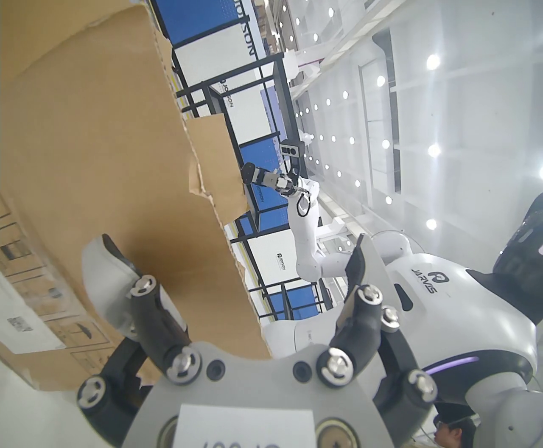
Find the real distance, not the image one, between the point at (x=426, y=110) and the point at (x=420, y=69). I need it in meters. Digits only.
0.70
Find the real distance, not the image one, between the point at (x=80, y=94) and the point at (x=300, y=297). I need it in meters. Digits only.
3.27
Find the real distance, not the image one, between the point at (x=418, y=138) and the point at (x=249, y=217). I need it in meters. Digits only.
4.40
